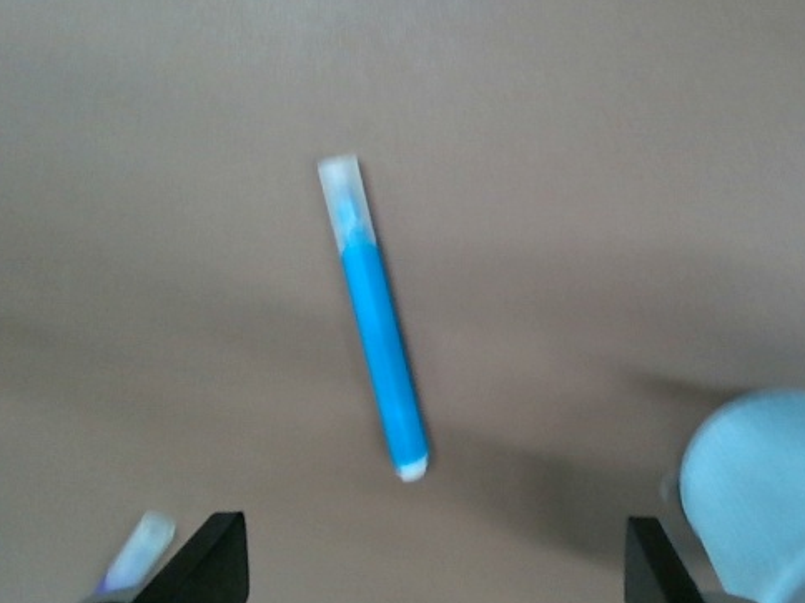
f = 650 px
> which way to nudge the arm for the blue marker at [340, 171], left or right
left
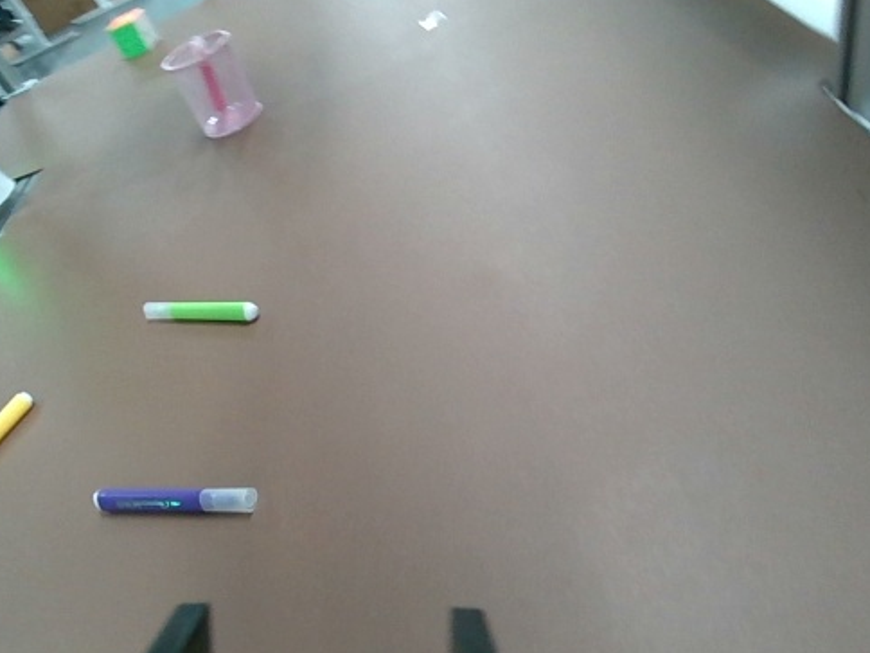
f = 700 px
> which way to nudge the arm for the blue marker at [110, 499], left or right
left
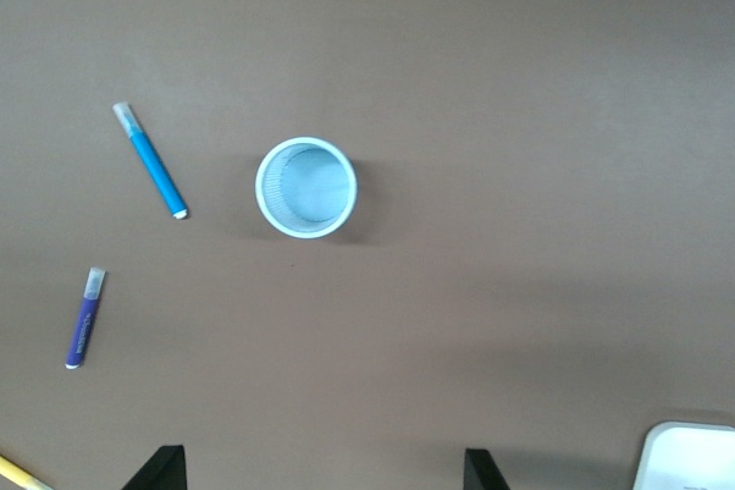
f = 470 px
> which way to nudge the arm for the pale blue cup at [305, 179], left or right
left
